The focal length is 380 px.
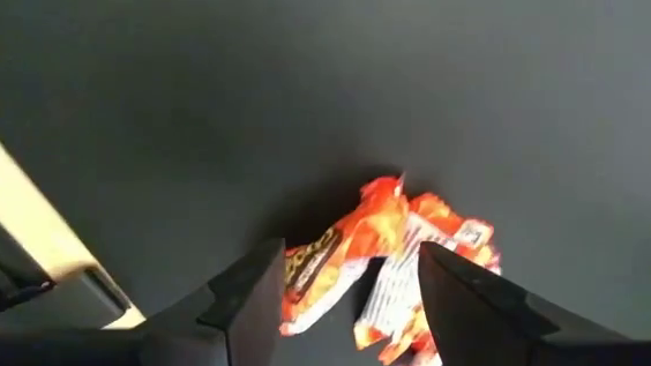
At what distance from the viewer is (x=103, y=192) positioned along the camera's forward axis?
0.12m

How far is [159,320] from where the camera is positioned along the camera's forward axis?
0.06m

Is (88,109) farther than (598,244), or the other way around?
(598,244)

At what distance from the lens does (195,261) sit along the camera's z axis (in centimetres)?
14.1

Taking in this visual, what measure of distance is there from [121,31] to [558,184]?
0.531 ft

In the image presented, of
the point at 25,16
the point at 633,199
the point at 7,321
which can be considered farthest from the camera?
the point at 633,199

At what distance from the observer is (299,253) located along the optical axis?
125mm

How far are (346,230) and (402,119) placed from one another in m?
0.04

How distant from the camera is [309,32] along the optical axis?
112mm

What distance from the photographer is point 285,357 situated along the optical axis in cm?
17.0

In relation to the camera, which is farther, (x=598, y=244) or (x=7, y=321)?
(x=598, y=244)

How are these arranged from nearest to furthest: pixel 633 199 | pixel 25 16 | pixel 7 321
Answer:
pixel 25 16, pixel 7 321, pixel 633 199

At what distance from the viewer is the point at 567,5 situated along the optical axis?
0.12 metres

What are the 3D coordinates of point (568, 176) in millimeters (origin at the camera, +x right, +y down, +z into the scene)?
(96, -3, 147)

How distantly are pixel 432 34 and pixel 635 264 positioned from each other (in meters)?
0.15

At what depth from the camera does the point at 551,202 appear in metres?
0.15

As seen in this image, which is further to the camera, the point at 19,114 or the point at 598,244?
the point at 598,244

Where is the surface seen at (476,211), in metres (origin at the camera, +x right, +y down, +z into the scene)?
(0.060, 0.012, 0.149)

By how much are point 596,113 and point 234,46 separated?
12.9 centimetres

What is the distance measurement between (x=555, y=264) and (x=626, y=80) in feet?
0.27

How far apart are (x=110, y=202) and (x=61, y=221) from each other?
18 mm

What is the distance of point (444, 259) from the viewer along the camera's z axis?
89 mm

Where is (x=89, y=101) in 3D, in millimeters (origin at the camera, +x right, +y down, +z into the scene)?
(-71, -25, 111)
